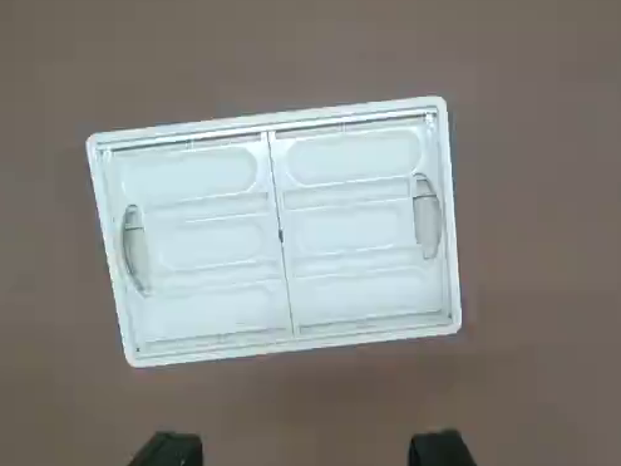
To fit around the white folding storage box, the fingers should spread 28 cm.
A ruler laid along the white folding storage box would read about 42 cm.
Looking through the camera, the white folding storage box is about 59 cm away.
